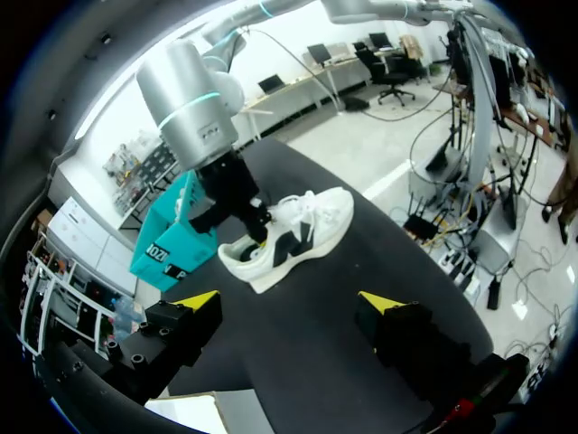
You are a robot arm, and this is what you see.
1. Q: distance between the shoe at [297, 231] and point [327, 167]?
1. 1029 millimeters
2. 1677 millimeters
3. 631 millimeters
2
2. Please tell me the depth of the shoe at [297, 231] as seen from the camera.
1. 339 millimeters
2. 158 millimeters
1
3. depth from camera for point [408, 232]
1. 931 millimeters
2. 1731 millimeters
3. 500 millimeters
1
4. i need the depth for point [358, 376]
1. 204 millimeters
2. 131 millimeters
1
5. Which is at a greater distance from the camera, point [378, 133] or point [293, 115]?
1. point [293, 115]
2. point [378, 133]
1
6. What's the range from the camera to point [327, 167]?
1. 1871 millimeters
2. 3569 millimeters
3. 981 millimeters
1
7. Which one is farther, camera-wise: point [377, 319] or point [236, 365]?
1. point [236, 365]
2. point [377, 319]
1
